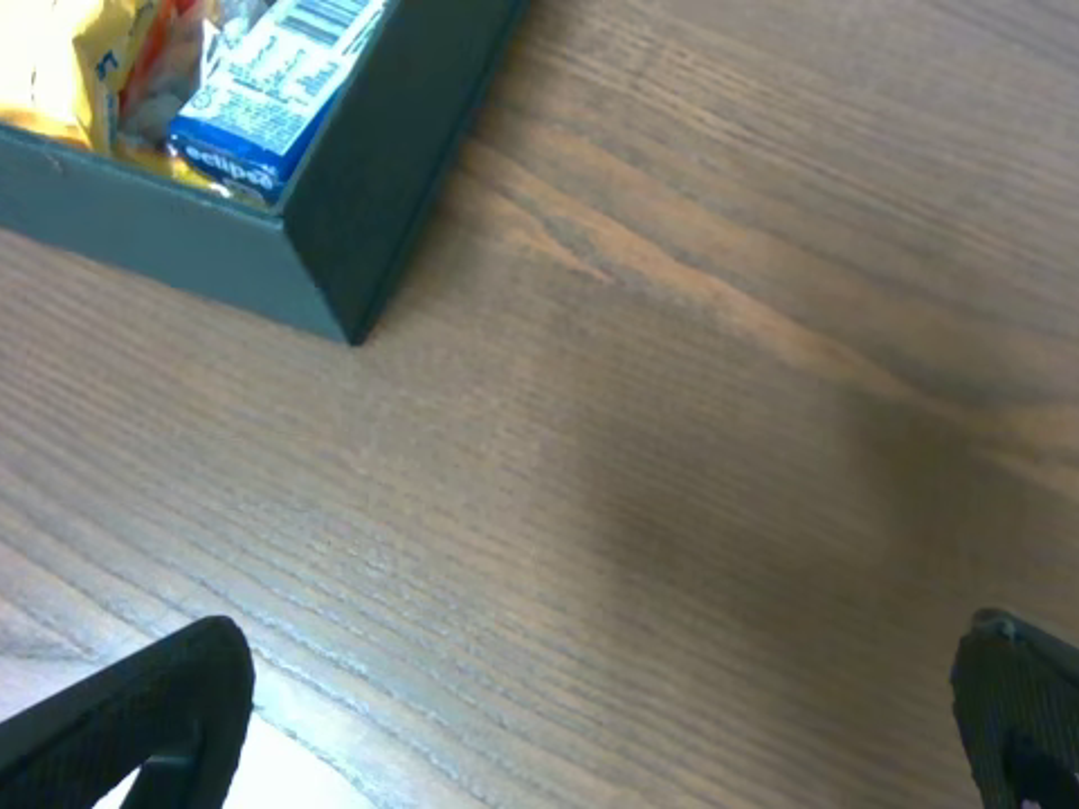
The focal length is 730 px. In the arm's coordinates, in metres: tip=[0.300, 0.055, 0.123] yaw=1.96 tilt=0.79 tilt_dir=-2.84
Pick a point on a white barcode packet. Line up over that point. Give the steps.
White barcode packet: pixel (246, 124)
Going straight down, the gripper lands at: (556, 671)
Offset right in the image ≈ -0.089 m
Offset up in the image ≈ 0.134 m
Image right, in the arm's axes = (cos(yaw), sin(yaw)) = (cos(1.96), sin(1.96)) = (-0.379, 0.925)
Image up, in the arm's axes = (-sin(yaw), cos(yaw)) = (-0.925, -0.379)
Move = offset right * image right + offset up * image up = -0.089 * (-0.379, 0.925) + 0.134 * (-0.925, -0.379) = (-0.090, -0.133) m
New position = tip + move = (0.300, 0.055) + (-0.090, -0.133) = (0.210, -0.078) m
Distance to move = sqrt((-0.090)^2 + (-0.133)^2) = 0.161 m
Lined up before the move (within 0.02 m)? 0.161 >= 0.02, so no
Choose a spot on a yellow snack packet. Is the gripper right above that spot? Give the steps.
Yellow snack packet: pixel (25, 64)
Going straight down, the gripper lands at: (556, 671)
Offset right in the image ≈ -0.142 m
Offset up in the image ≈ 0.144 m
Image right, in the arm's axes = (cos(yaw), sin(yaw)) = (cos(1.96), sin(1.96)) = (-0.379, 0.925)
Image up, in the arm's axes = (-sin(yaw), cos(yaw)) = (-0.925, -0.379)
Move = offset right * image right + offset up * image up = -0.142 * (-0.379, 0.925) + 0.144 * (-0.925, -0.379) = (-0.079, -0.186) m
New position = tip + move = (0.300, 0.055) + (-0.079, -0.186) = (0.221, -0.131) m
Distance to move = sqrt((-0.079)^2 + (-0.186)^2) = 0.202 m
Lined up (within 0.02 m)? 0.202 >= 0.02, so no
